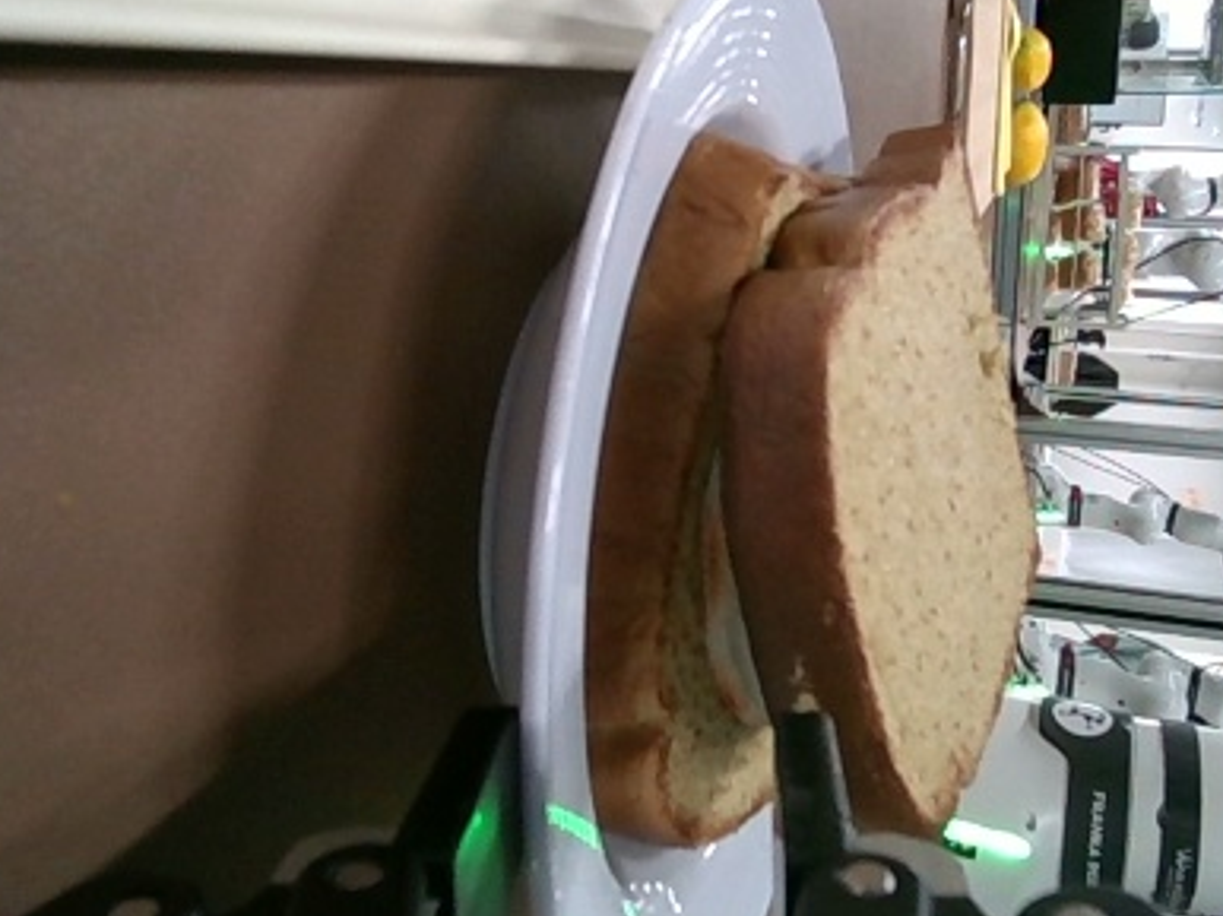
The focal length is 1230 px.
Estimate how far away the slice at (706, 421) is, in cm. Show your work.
True size ~ 13.0 cm
Endpoints: (663, 842), (735, 145)
Apparent size = sqrt((735 - 663)**2 + (842 - 145)**2) = 701 px
Distance from the camera = focal length * true size / apparent size = 1230 * 13.0 / 701 = 22.8 cm
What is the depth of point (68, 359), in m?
0.12
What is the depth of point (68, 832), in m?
0.12
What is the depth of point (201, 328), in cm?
13.7
